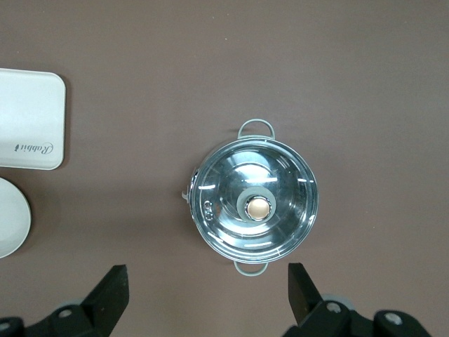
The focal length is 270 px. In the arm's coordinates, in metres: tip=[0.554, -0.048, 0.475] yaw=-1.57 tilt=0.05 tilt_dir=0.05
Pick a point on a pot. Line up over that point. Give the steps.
Pot: pixel (251, 196)
Spot straight below the gripper: (220, 183)
Offset right in the picture ≈ 0.057 m
Offset up in the picture ≈ -0.008 m
Picture right, in the arm's axes = (cos(yaw), sin(yaw)) = (cos(-1.57), sin(-1.57)) = (0.001, -1.000)
Picture up, in the arm's axes = (-sin(yaw), cos(yaw)) = (1.000, 0.001)
Move = offset right * picture right + offset up * picture up = 0.057 * (0.001, -1.000) + (-0.008) * (1.000, 0.001) = (-0.008, -0.057) m
Goal = tip + move = (0.554, -0.048) + (-0.008, -0.057) = (0.546, -0.105) m
Length of the move = sqrt((-0.008)^2 + (-0.057)^2) = 0.058 m
Lined up before moving (within 0.02 m)? 0.058 >= 0.02, so no
